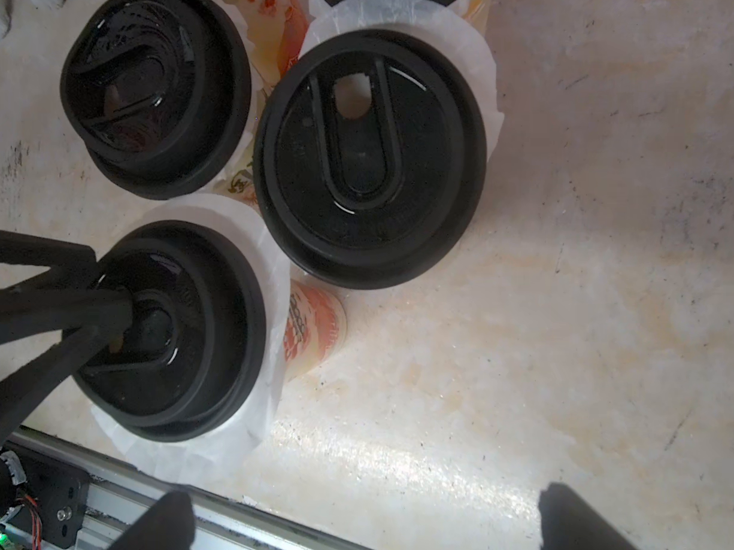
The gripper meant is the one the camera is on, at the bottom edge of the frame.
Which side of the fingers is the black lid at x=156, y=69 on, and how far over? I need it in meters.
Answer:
0.093 m to the left
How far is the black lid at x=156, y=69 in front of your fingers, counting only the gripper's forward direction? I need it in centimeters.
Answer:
13.8 cm
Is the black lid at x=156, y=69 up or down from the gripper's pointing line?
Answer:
up
